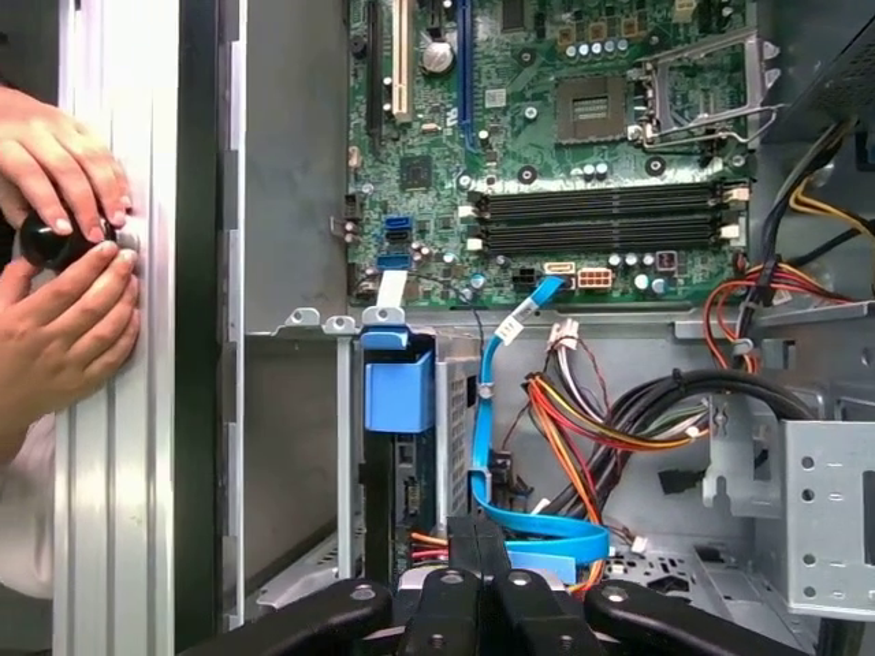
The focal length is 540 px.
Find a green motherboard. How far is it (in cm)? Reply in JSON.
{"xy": [588, 137], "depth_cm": 32.4}
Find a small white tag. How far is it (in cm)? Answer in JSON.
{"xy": [513, 327], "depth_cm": 28.5}
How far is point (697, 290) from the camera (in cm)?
30.9
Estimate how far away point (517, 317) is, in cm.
28.5
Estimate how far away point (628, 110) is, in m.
0.320
